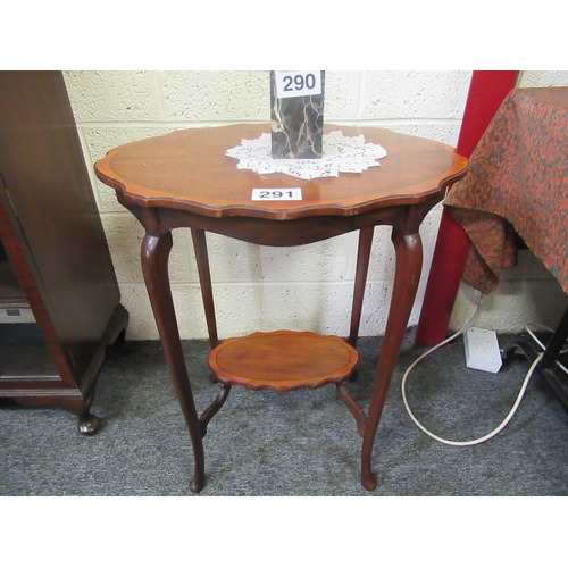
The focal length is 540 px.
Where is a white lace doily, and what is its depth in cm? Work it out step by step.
Position in the image: (314, 168)
Edge pixels: (227, 155), (385, 155)
Size in pixels = 385 - 227 = 158 px
True size ~ 29.9 cm
Distance from the camera = focal length * true size / size in pixels = 540 * 29.9 / 158 = 102.2 cm
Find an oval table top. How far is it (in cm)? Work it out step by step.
Position in the image: (232, 189)
Edge pixels: (99, 175), (460, 175)
Size in pixels = 460 - 99 = 361 px
True size ~ 62.8 cm
Distance from the camera = focal length * true size / size in pixels = 540 * 62.8 / 361 = 93.9 cm
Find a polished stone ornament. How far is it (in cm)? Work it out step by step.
Position in the image: (297, 115)
Edge pixels: (297, 72), (297, 158)
Size in pixels = 158 - 72 = 86 px
True size ~ 15.7 cm
Distance from the camera = focal length * true size / size in pixels = 540 * 15.7 / 86 = 98.6 cm
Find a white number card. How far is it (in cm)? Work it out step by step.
Position in the image: (277, 194)
Edge pixels: (251, 197), (301, 193)
Size in pixels = sqrt((301 - 251)**2 + (197 - 193)**2) = 50 px
True size ~ 8.2 cm
Distance from the camera = focal length * true size / size in pixels = 540 * 8.2 / 50 = 88.6 cm
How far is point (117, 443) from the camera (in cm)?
135.8
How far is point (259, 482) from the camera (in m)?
1.25
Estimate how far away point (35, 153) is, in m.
1.17
